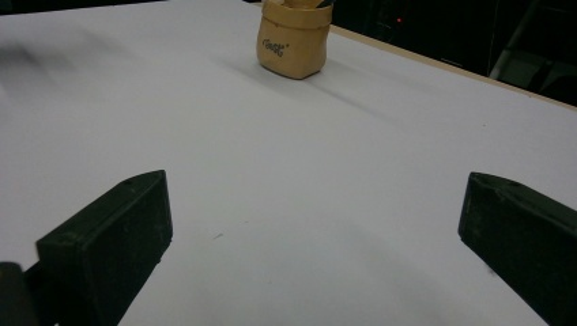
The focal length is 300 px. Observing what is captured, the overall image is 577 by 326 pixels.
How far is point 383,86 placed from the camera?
0.347 metres

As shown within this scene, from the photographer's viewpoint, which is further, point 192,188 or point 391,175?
point 391,175

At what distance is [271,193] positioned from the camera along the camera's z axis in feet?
0.660

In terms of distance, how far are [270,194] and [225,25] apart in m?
0.395

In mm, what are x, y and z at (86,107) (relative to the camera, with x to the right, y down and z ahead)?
(-185, -50, 269)

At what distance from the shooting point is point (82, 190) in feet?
0.629

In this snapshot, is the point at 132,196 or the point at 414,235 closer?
the point at 132,196

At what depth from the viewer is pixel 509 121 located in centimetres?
30.0

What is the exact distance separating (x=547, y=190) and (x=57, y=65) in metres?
0.486

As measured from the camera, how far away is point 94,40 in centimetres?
39.8

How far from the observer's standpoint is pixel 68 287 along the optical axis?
56 millimetres

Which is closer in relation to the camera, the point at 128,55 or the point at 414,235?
the point at 414,235

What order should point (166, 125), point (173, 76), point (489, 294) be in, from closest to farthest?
point (489, 294), point (166, 125), point (173, 76)

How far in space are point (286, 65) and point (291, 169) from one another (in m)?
0.157

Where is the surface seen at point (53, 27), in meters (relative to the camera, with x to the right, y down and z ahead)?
(-0.336, -0.194, 0.422)

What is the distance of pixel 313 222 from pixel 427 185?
95mm

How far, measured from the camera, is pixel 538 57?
1.254 metres

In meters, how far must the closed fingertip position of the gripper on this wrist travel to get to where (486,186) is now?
0.056

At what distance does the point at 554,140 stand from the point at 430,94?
0.121m

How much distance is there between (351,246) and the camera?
0.563ft

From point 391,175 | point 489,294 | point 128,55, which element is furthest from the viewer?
point 128,55

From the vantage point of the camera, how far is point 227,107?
0.284 meters

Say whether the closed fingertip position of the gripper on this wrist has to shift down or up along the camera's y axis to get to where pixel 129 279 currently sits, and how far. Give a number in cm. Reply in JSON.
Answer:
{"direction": "down", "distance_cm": 2.1}

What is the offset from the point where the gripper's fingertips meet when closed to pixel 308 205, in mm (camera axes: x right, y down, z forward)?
(4, 22, 82)

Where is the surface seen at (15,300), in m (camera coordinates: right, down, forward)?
(-0.040, 0.021, 0.044)

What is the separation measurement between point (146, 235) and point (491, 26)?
186.6 centimetres

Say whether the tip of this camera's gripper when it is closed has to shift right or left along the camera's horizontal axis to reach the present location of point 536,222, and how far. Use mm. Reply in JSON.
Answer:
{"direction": "right", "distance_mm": 46}
